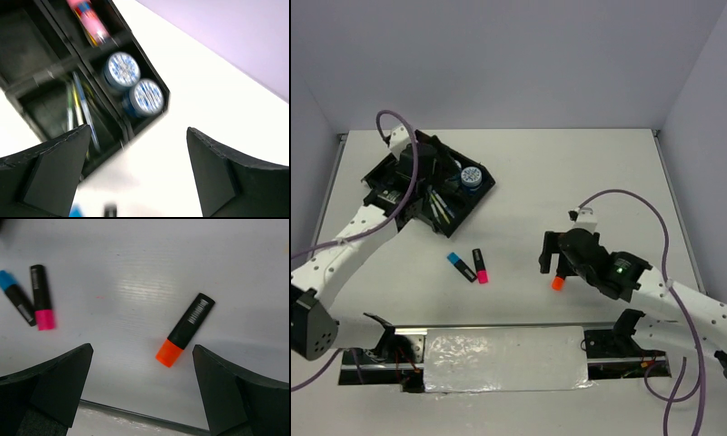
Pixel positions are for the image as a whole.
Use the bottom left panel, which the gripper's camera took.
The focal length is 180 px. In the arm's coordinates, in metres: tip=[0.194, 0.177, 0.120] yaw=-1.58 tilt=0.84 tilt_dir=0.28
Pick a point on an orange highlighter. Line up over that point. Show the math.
Orange highlighter: pixel (185, 329)
Where the gripper would land: (167, 334)
Gap right in the picture ≈ 0.027 m
Gap up in the picture ≈ 0.009 m
Picture right, in the arm's axes = (cos(yaw), sin(yaw)) = (cos(-1.58), sin(-1.58)) = (-0.009, -1.000)
Picture up, in the arm's axes = (-sin(yaw), cos(yaw)) = (1.000, -0.009)
Move = gap right × picture right + gap up × picture up = 0.027 × (-0.009, -1.000) + 0.009 × (1.000, -0.009) = (0.009, -0.027) m
Goal = tip + move = (0.194, 0.177) + (0.009, -0.027) = (0.203, 0.150) m
Length of the move = √(0.009² + (-0.027)²) = 0.028 m
Already lined up (within 0.02 m)? 0.028 ≥ 0.02, so no
